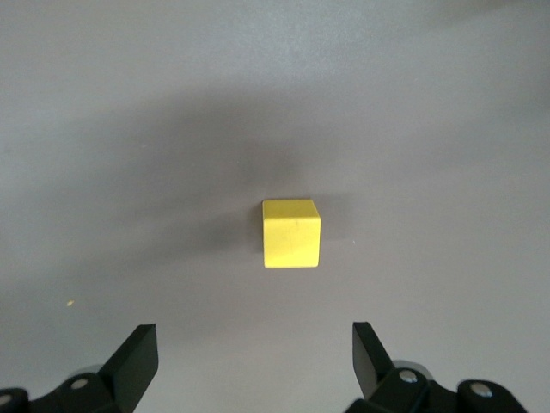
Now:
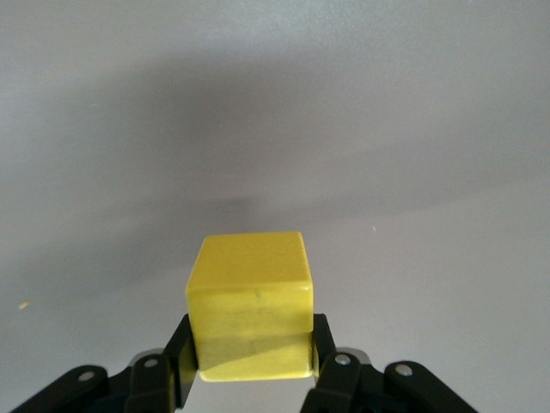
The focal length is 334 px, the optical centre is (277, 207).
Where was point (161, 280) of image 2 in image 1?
[184, 284]
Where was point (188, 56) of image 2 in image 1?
[216, 113]
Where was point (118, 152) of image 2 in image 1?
[158, 181]
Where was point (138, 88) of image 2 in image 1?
[178, 135]
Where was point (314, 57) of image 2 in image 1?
[307, 115]
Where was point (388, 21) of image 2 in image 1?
[359, 92]
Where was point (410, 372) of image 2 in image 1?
on the gripper
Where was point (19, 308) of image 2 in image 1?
[66, 305]
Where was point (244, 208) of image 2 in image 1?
[253, 226]
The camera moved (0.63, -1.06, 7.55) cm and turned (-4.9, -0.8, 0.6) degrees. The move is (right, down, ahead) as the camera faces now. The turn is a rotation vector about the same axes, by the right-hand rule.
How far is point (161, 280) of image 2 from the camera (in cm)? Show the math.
In image 1: (184, 284)
Lens distortion: small
Corrected for the turn = (184, 284) rotated by (4.9, 0.8, -0.6) degrees = (191, 255)
Parallax in x = 191 - 161 = 30 px
Pixels from centre = 191 - 277 = -86 px
Depth = (focal length * move right - pixels from centre * move ahead) / parallax = (334 * 0.63 - (-86) * 7.55) / 30 = (210.42 - (-649.3)) / 30 = 859.72 / 30 = 28.7 cm
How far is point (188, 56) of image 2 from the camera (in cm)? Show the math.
In image 1: (216, 113)
Lens distortion: small
Corrected for the turn = (216, 113) rotated by (4.9, 0.8, -0.6) degrees = (218, 82)
Parallax in x = 218 - 188 = 30 px
Pixels from centre = 218 - 277 = -59 px
Depth = (focal length * move right - pixels from centre * move ahead) / parallax = (334 * 0.63 - (-59) * 7.55) / 30 = (210.42 - (-445.45)) / 30 = 655.87 / 30 = 21.9 cm
